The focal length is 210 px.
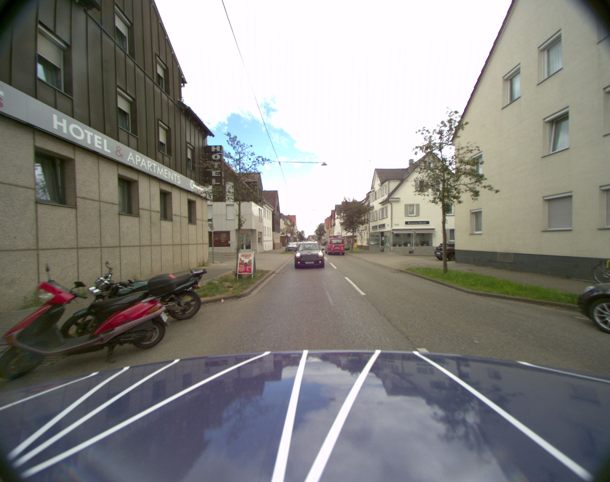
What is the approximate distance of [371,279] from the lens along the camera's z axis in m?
8.82

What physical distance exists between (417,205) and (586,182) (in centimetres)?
1796

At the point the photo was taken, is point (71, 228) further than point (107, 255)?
No

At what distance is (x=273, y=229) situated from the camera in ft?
135

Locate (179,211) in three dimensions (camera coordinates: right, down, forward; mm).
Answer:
(-6327, -1611, 10724)

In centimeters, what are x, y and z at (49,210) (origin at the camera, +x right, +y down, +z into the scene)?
(-632, -79, 528)

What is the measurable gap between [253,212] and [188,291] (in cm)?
2166

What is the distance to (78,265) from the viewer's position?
5968 mm

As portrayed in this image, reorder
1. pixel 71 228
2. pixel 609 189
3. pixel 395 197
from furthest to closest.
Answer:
pixel 395 197, pixel 609 189, pixel 71 228

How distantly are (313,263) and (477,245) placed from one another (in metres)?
9.04

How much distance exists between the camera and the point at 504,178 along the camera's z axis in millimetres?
9999

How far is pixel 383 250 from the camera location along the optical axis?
27.4 m

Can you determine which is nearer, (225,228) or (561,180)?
(561,180)

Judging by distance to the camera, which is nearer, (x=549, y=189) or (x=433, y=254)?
(x=549, y=189)

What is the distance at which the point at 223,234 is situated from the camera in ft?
82.3

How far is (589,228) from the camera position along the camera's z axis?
6.99m

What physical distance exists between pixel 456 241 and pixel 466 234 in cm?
97

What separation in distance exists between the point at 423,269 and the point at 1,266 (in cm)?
1348

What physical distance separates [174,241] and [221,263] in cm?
658

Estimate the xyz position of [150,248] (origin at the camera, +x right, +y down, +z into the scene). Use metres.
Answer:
(-6.29, 0.20, 8.67)

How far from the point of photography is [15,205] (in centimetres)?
469

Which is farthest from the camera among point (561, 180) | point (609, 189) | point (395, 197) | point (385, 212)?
point (385, 212)

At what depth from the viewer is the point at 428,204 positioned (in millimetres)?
24451
